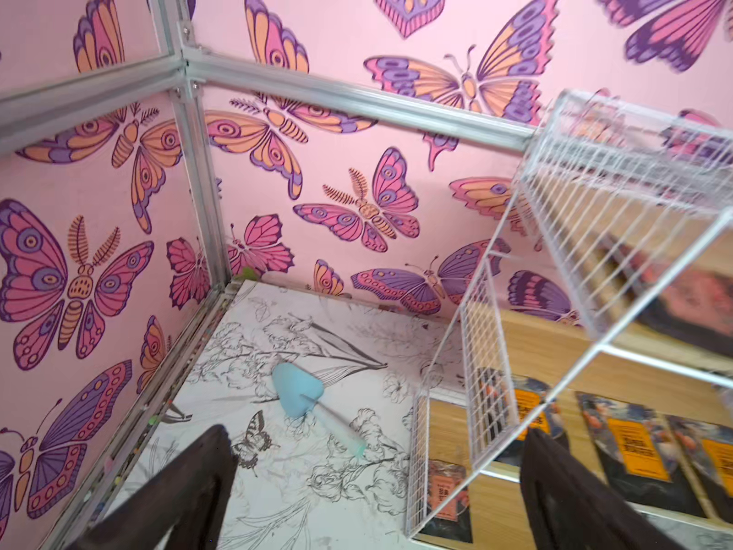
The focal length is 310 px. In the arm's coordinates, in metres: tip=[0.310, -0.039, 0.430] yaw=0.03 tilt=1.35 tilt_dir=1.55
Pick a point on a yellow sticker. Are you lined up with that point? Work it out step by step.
Yellow sticker: pixel (644, 463)
Going straight down, the gripper lands: below the picture
Offset right in the picture ≈ 0.270 m
Offset up in the picture ≈ 0.065 m
Picture right, in the arm's axes = (cos(yaw), sin(yaw)) = (cos(0.03), sin(0.03)) = (1.000, 0.030)
Picture up, in the arm's axes = (-sin(yaw), cos(yaw)) = (-0.030, 1.000)
Move = offset right * picture right + offset up * picture up = 0.270 * (1.000, 0.030) + 0.065 * (-0.030, 1.000) = (0.268, 0.073) m
Target = tip + move = (0.310, -0.039) + (0.268, 0.073) = (0.578, 0.034) m
Distance to move = sqrt(0.268^2 + 0.073^2) = 0.278 m
Lined up (within 0.02 m)? 0.278 >= 0.02, so no
